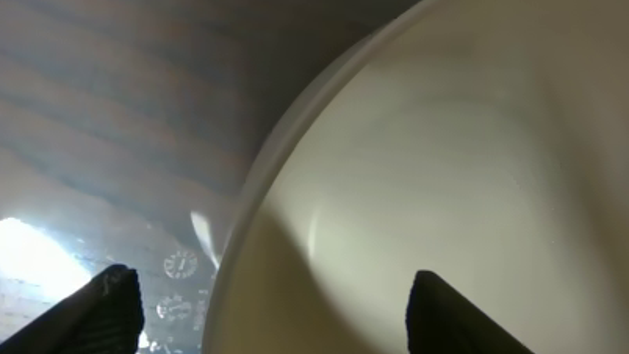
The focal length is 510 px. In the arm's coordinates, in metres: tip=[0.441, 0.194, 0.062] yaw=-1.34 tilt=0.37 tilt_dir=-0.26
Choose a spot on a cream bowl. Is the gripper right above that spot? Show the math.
Cream bowl: at (523, 158)
Where the gripper would land: (229, 213)
Error right in the image: about 0.100 m
Error up in the image: about 0.016 m
Image right, in the arm's axes = (cos(yaw), sin(yaw)) = (cos(-1.34), sin(-1.34)) = (0.229, -0.973)
Image up, in the arm's axes = (-sin(yaw), cos(yaw)) = (0.973, 0.229)
Move = error right * image right + error up * image up = 0.100 * (0.229, -0.973) + 0.016 * (0.973, 0.229) = (0.038, -0.094) m
Target = tip + move = (0.441, 0.194) + (0.038, -0.094) = (0.479, 0.100) m
Length of the move = sqrt(0.038^2 + (-0.094)^2) = 0.101 m
Lined up (within 0.02 m)? 0.101 >= 0.02, so no
